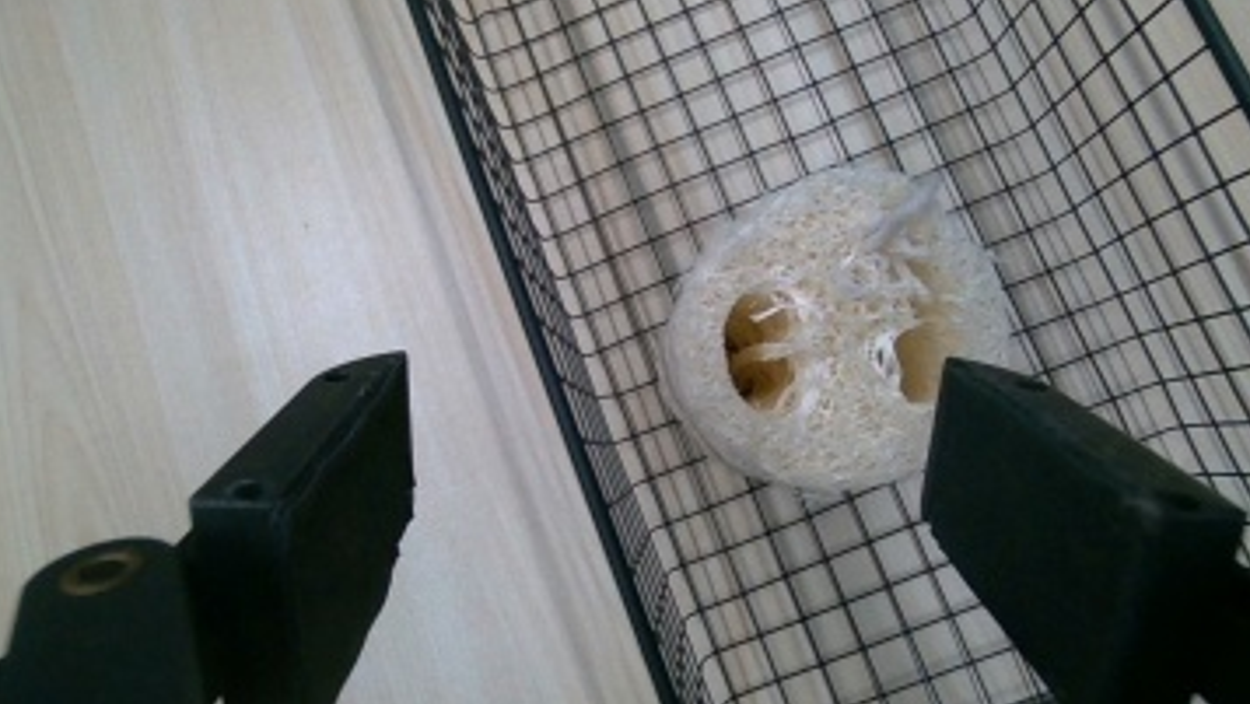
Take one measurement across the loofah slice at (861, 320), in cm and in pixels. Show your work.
Physical size ≈ 6.2 cm
Endpoints: (703, 442), (967, 239)
Size in pixels = √((967 - 703)² + (442 - 239)²) = 333 px
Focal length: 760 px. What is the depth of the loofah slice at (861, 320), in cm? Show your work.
Depth = focal length × physical size / size in pixels = 760 × 6.2 / 333 = 14.2 cm
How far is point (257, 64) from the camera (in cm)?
25.5
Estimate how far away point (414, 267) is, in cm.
24.0
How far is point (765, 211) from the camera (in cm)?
14.5
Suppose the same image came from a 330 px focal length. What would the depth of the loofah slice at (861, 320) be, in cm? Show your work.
Depth = focal length × physical size / size in pixels = 330 × 6.2 / 333 = 6.1 cm
